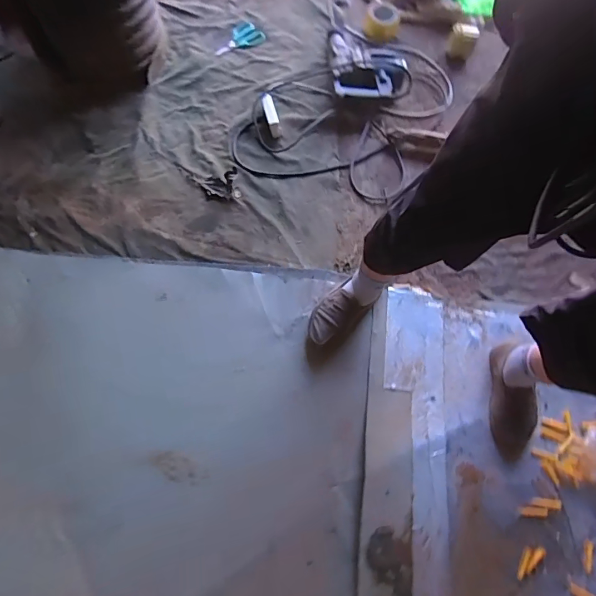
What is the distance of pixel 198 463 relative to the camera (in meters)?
0.881

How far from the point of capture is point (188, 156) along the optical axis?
4.010ft

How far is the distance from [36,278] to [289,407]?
0.705 m

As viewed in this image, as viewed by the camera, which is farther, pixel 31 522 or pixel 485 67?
pixel 485 67

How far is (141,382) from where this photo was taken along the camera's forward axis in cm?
94.2

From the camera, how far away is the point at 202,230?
1.120 meters

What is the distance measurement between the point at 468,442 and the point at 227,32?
4.776 ft

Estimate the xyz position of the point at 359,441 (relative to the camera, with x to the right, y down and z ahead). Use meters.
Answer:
(0.142, 0.329, 0.923)

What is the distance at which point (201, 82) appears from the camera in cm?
132.7

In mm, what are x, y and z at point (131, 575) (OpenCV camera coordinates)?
(-329, 550, 785)

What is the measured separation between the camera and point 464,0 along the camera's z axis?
141.4 cm

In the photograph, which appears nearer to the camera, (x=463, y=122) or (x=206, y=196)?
(x=463, y=122)

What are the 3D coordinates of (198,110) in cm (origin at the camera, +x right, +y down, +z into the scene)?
(-30.2, -56.9, 127.8)

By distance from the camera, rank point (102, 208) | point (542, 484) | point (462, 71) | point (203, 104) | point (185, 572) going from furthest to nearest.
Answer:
point (462, 71) > point (203, 104) > point (102, 208) > point (542, 484) > point (185, 572)

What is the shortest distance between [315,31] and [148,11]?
52.4 cm

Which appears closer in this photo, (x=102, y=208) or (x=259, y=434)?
(x=259, y=434)

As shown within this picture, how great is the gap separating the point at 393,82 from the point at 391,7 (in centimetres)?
33.7

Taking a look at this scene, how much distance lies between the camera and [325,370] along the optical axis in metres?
0.989

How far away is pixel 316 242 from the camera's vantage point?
3.703ft

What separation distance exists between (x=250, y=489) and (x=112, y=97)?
123.2 cm

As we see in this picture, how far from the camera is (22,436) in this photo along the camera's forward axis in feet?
3.036

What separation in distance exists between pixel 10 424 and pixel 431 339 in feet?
3.333

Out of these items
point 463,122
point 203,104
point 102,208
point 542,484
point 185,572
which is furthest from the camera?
point 203,104
